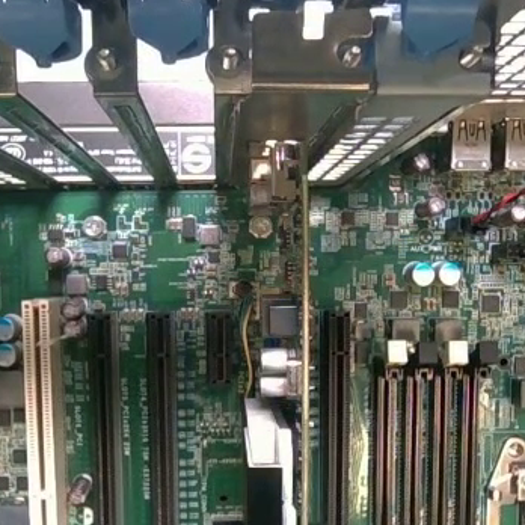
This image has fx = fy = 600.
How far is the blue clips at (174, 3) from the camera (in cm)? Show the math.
Physical span ≈ 1.2 cm
Endpoints: (127, 7), (205, 1)
Span in pixels = √((205 − 127)² + (7 − 1)²) = 78 px
Distance = focal length × physical span / span in pixels = 600 × 1.2 / 78 = 9.2 cm
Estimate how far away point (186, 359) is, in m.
0.213
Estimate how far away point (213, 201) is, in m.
0.209
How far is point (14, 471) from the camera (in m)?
0.213
